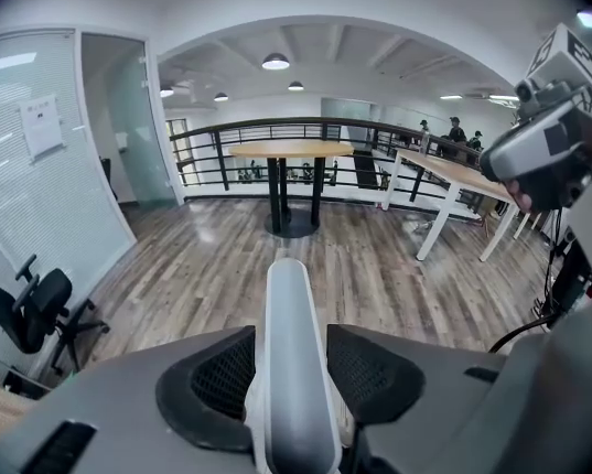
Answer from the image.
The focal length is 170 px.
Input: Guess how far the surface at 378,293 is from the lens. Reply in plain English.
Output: Maybe 102 cm.
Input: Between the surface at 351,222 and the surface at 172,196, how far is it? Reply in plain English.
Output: approx 249 cm
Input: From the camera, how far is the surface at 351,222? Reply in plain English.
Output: Estimated at 174 cm.
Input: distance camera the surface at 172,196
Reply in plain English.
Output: 211 cm from the camera.
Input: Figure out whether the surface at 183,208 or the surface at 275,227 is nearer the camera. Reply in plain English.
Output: Looks like the surface at 275,227.
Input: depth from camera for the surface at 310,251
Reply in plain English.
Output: Its depth is about 134 cm.
